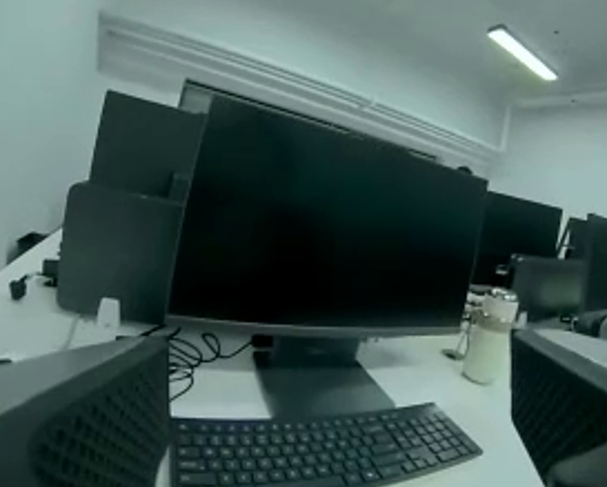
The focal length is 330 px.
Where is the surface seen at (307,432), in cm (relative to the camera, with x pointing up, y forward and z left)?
(-26.1, 45.2, 0.0)

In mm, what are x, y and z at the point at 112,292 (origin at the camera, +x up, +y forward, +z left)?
(-99, 606, 352)

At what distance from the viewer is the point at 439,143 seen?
4.163 meters

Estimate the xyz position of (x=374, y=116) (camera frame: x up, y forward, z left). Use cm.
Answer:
(149.0, 369.3, -82.2)

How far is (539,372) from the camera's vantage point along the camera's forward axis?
0.311 feet

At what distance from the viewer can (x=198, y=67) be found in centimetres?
299.7

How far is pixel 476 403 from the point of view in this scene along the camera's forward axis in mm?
593

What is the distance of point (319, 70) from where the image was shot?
10.879 feet

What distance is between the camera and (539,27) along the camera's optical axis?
8.787 ft

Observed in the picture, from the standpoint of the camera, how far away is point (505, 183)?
430.5 cm

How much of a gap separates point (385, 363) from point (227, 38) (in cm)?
332.8

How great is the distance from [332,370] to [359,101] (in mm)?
3353

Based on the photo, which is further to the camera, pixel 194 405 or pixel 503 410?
pixel 503 410

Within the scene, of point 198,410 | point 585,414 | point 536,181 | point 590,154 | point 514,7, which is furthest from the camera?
point 536,181

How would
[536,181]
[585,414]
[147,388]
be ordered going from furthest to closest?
[536,181] → [147,388] → [585,414]

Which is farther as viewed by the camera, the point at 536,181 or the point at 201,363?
the point at 536,181

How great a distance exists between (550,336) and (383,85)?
4.079 metres

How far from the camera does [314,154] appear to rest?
1.581ft

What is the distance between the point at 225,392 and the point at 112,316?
25.6cm

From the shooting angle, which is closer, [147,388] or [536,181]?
[147,388]

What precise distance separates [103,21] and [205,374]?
3241 millimetres

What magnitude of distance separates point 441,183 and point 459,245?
13.1 cm

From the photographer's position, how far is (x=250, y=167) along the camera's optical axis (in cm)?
45.7
